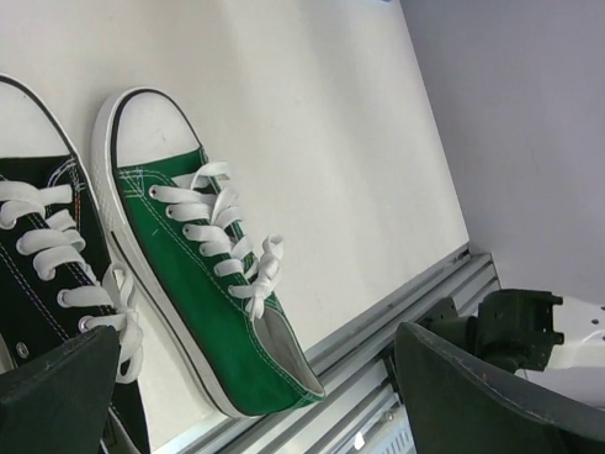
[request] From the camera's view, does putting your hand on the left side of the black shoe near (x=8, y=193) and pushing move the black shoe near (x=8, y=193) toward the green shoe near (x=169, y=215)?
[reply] yes
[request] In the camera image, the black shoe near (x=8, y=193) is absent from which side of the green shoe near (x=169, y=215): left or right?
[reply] right
